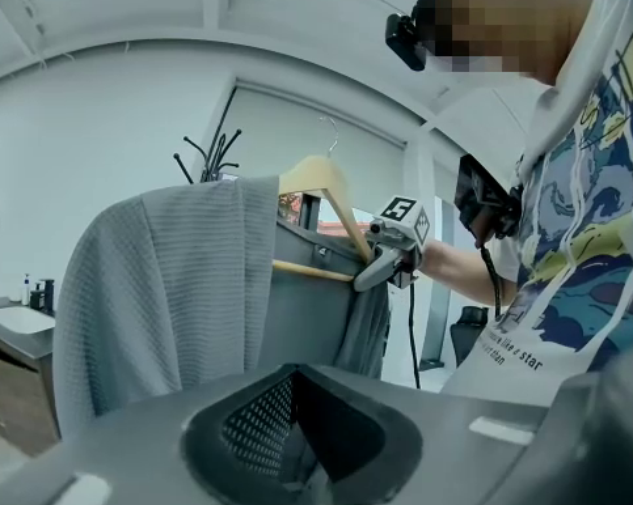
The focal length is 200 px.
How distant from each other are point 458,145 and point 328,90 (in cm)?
143.9

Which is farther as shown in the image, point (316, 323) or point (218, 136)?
point (218, 136)

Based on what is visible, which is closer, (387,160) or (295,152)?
(295,152)

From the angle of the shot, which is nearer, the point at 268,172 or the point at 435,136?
the point at 268,172

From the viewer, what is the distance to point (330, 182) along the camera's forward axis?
0.266m

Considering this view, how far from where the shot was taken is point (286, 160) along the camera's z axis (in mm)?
1293

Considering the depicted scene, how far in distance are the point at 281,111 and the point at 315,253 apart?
1520 mm

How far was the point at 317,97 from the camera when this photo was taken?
53.98 inches

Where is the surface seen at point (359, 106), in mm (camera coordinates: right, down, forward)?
(371, -1199, 1444)

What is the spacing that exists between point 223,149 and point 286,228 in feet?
2.567

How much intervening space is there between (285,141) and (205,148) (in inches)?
21.35

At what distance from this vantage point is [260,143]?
124.2 centimetres

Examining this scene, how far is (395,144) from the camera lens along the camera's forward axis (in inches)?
66.36

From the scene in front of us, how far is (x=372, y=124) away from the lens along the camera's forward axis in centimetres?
158.7

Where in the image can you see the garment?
(180, 298)

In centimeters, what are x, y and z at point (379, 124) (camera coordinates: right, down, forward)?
(56.4, -112.5, 158.3)

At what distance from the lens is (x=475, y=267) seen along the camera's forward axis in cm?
34.7

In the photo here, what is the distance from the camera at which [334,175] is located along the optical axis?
0.272 metres
